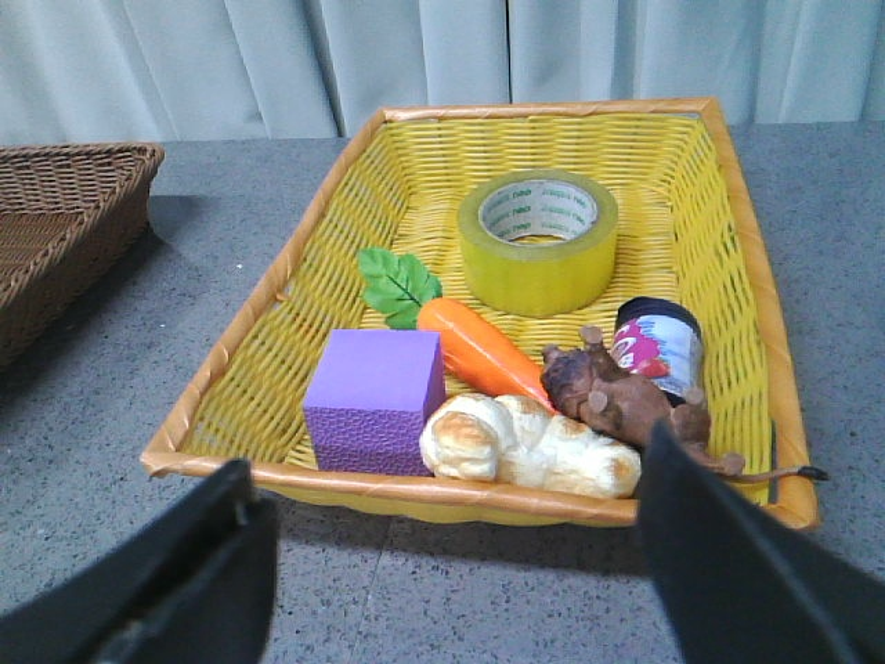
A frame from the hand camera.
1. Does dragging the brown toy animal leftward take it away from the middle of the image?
no
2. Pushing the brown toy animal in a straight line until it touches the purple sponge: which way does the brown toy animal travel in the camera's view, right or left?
left
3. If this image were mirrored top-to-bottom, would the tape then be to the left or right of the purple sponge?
right
